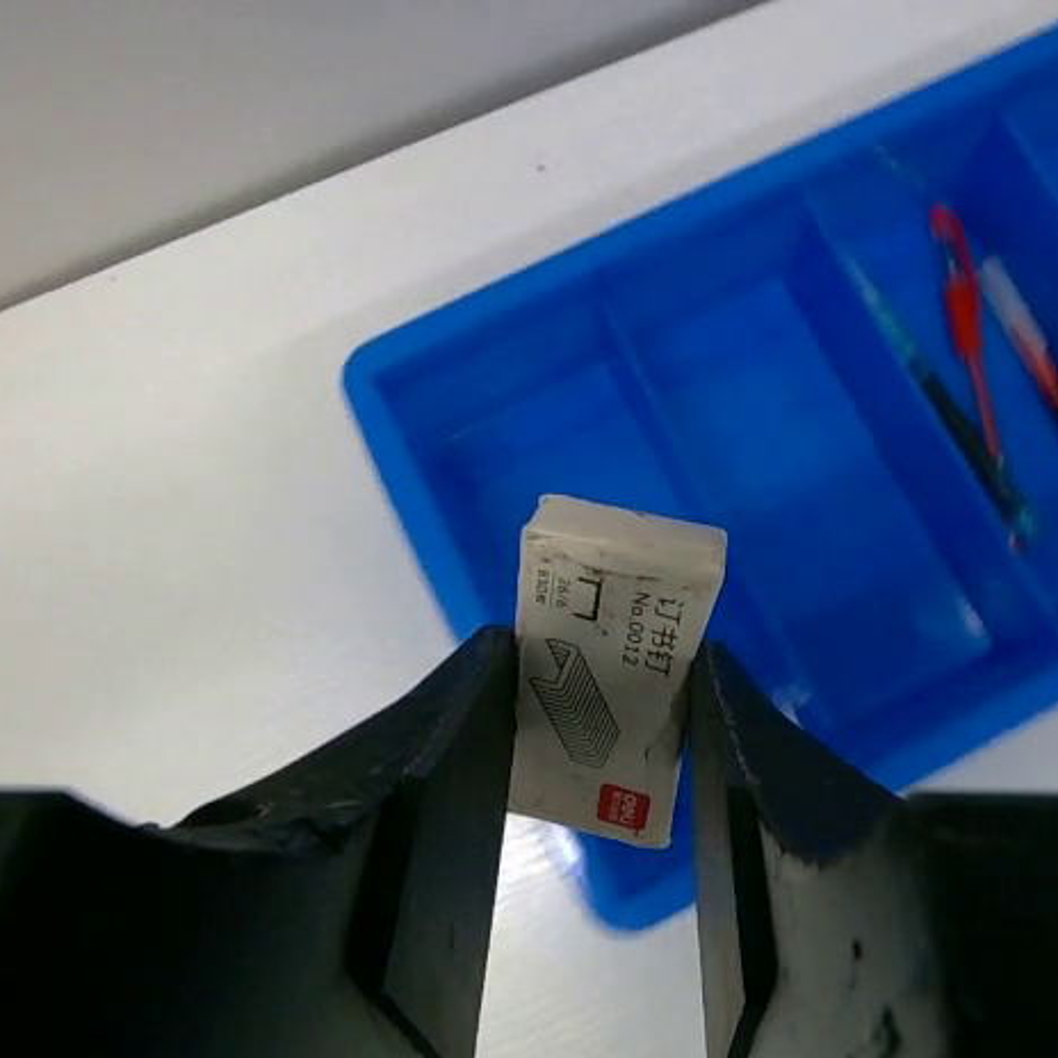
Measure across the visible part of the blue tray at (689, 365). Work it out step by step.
True size ≈ 19.7 cm
Opposite edges: (800, 143), (1056, 701)
Apparent size = sqrt((1056 - 800)^2 + (701 - 143)^2) = 614 px
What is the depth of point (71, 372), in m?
0.37
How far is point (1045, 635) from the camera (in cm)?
29.7
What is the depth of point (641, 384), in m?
0.32
